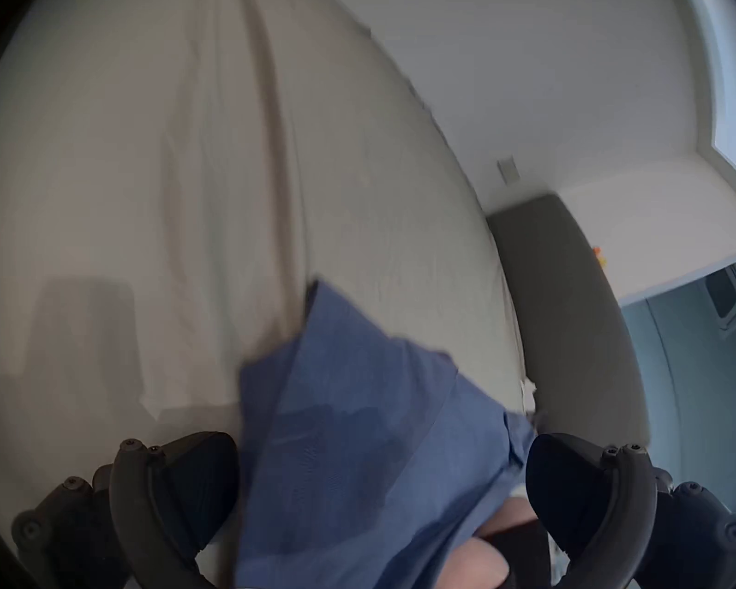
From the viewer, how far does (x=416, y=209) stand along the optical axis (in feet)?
1.21

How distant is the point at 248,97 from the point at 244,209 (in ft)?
0.35

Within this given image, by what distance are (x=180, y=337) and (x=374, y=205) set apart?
0.713ft

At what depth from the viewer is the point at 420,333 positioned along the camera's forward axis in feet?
0.86

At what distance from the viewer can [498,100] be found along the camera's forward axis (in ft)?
3.16

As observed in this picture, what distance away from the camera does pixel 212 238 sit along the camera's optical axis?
0.371 ft

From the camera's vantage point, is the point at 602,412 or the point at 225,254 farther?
the point at 602,412

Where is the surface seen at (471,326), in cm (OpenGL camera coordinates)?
(17.7, -5.4, -42.6)

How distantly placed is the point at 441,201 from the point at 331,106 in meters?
0.34

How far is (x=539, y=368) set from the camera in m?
0.90

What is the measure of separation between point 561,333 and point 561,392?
0.821 ft

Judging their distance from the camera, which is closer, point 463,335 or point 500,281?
point 463,335

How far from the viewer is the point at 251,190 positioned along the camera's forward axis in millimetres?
139

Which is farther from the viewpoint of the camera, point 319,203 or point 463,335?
point 463,335

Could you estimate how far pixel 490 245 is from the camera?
3.538ft

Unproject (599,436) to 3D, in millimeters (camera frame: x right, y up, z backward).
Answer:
(837, -512, -607)

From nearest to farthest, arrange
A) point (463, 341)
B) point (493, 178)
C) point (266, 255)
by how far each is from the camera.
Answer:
point (266, 255) → point (463, 341) → point (493, 178)

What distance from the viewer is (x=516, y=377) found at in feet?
2.42

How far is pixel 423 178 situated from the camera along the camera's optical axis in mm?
462

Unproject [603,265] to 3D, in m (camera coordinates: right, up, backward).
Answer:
(1.156, 0.160, -0.943)

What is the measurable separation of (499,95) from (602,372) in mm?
1334

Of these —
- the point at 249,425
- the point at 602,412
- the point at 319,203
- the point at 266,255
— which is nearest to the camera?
the point at 249,425

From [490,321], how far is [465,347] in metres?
0.25
